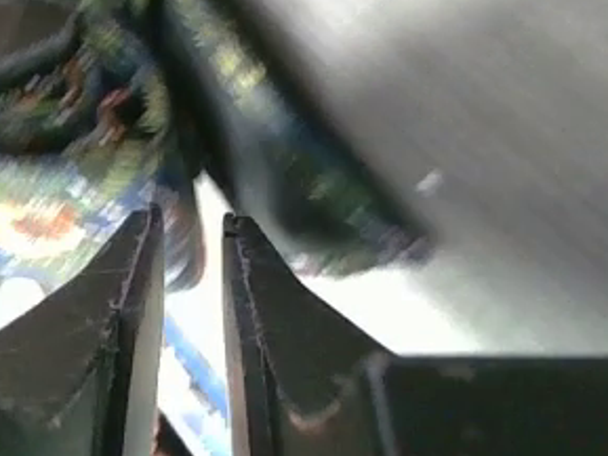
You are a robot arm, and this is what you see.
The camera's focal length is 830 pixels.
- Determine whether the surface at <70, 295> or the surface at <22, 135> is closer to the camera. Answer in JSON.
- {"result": "surface at <70, 295>"}
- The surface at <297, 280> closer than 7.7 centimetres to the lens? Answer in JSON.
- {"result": false}
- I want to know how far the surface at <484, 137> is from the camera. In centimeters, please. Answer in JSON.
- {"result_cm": 9.8}
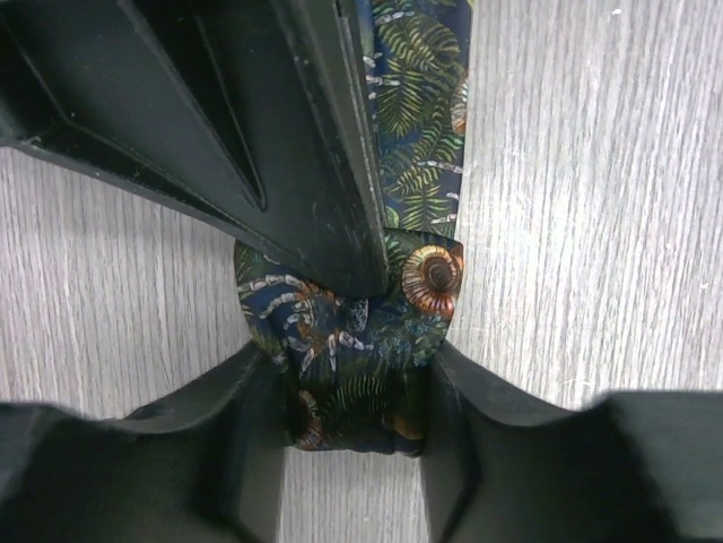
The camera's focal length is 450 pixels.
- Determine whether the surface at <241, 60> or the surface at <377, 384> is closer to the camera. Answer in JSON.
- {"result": "surface at <241, 60>"}
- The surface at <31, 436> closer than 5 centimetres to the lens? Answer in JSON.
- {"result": true}
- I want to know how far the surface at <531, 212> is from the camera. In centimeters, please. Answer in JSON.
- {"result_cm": 14.8}
